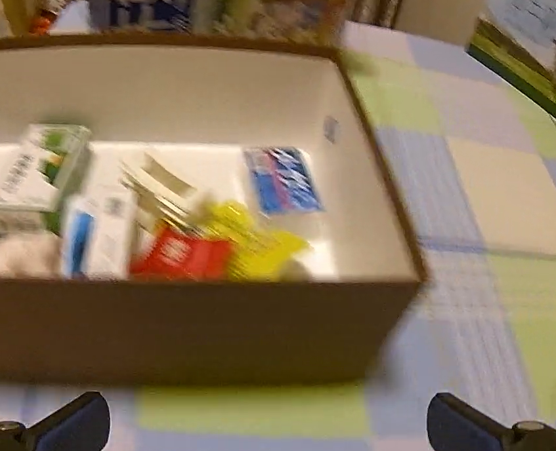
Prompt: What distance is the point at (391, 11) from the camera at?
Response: The point at (391, 11) sits about 151.3cm away.

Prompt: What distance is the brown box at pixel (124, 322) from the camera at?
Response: The brown box at pixel (124, 322) sits about 23.0cm away.

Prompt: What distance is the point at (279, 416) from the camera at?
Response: The point at (279, 416) sits about 29.2cm away.

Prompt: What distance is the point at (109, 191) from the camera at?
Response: The point at (109, 191) sits about 34.8cm away.

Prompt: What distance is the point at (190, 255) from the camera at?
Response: The point at (190, 255) sits about 33.0cm away.

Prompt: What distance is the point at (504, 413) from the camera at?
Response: The point at (504, 413) sits about 31.6cm away.

